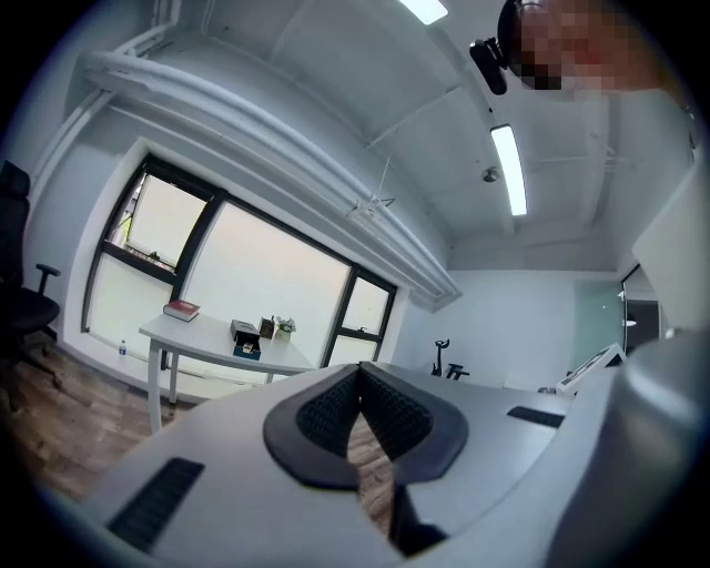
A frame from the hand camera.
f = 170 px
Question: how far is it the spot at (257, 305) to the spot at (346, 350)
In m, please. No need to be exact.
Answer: 1.27m

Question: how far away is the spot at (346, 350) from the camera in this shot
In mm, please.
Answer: 2170mm

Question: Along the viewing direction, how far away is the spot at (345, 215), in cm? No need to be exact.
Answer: 153cm

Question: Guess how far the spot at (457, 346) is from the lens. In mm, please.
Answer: 2523mm

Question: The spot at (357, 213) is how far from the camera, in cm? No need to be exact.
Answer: 142cm

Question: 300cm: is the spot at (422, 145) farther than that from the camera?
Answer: Nope

